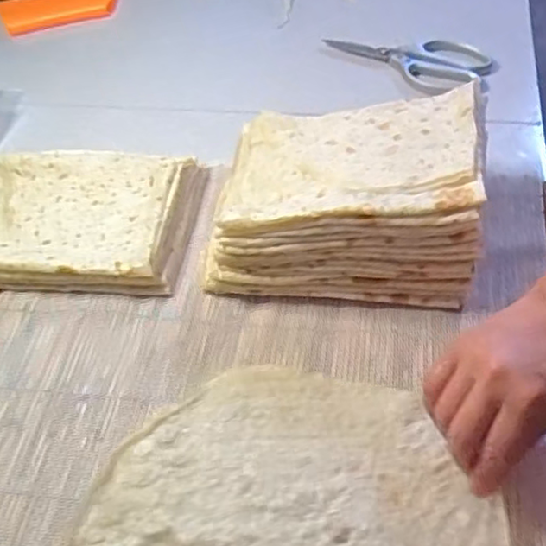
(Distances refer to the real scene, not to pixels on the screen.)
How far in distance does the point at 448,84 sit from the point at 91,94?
41.6cm

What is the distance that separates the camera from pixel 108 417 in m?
0.52

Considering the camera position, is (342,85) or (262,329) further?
(342,85)

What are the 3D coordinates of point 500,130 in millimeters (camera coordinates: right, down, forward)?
(247, -155, 686)

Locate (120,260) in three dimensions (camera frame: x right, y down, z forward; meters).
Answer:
(-0.132, -0.012, 0.581)

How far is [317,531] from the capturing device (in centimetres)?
45.1

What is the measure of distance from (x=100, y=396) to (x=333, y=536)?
0.21 metres

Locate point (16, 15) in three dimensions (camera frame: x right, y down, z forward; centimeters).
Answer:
(-33.0, -33.5, 85.1)

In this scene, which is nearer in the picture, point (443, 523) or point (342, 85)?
point (443, 523)

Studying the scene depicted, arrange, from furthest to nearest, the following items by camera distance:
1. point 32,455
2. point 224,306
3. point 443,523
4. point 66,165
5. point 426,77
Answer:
1. point 426,77
2. point 66,165
3. point 224,306
4. point 32,455
5. point 443,523

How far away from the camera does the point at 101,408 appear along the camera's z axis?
530 mm

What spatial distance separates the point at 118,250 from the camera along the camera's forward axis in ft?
1.93

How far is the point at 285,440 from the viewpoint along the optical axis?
1.622 ft

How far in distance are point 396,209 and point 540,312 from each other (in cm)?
12.6

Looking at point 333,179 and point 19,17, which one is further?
point 19,17

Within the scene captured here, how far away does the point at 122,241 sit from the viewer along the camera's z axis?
596 mm

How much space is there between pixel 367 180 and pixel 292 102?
28.3 cm

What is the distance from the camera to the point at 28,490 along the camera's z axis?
1.626 feet

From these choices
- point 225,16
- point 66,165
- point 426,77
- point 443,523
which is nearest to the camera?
point 443,523

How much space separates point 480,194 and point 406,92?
324mm

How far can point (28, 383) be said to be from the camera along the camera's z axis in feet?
1.81

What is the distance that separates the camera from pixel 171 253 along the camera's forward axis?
600 mm

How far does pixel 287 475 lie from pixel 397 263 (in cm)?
18.3
